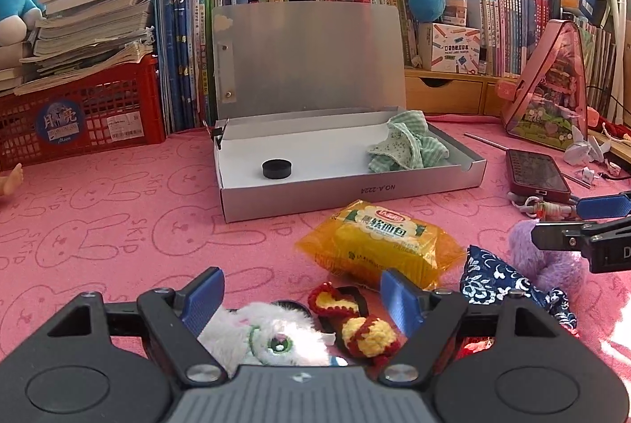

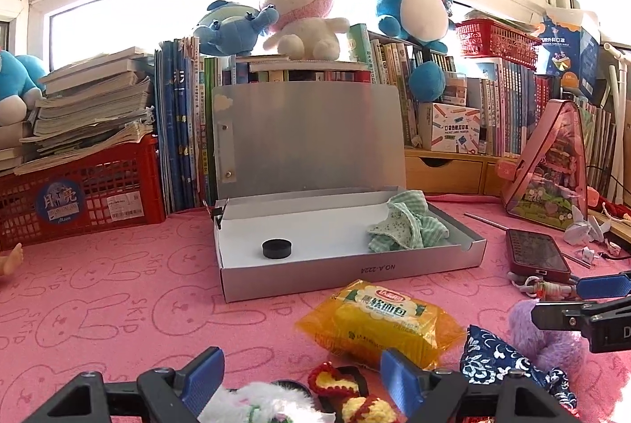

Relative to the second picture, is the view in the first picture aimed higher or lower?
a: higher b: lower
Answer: b
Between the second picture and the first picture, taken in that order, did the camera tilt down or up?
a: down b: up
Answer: a
